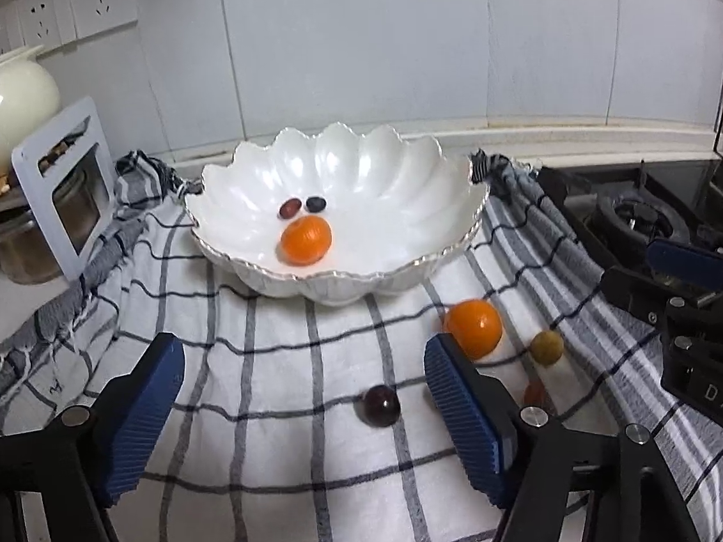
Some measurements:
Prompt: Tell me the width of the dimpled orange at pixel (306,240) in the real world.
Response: About 4.7 cm

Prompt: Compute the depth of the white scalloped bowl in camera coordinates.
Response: About 42.7 cm

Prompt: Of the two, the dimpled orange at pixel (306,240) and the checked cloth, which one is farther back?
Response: The dimpled orange

